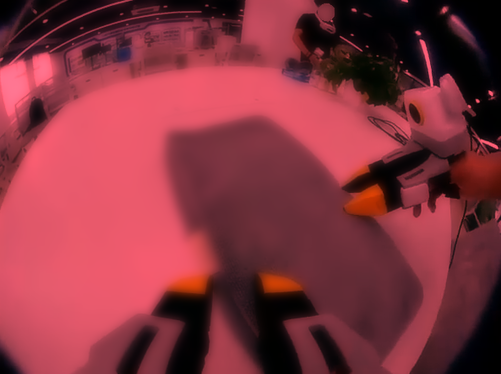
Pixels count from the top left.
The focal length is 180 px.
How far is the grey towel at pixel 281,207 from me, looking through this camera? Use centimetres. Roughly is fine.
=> 16
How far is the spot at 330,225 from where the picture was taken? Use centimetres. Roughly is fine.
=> 16
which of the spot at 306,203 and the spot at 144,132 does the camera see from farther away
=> spot at 144,132
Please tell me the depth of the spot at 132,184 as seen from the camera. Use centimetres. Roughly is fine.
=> 18
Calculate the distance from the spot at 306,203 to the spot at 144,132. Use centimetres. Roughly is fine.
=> 28
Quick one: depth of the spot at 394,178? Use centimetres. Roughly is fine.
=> 14
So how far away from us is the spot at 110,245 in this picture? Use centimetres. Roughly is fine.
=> 12
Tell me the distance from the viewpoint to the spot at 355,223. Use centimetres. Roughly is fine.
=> 16
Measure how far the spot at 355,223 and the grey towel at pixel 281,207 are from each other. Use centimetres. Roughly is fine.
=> 8
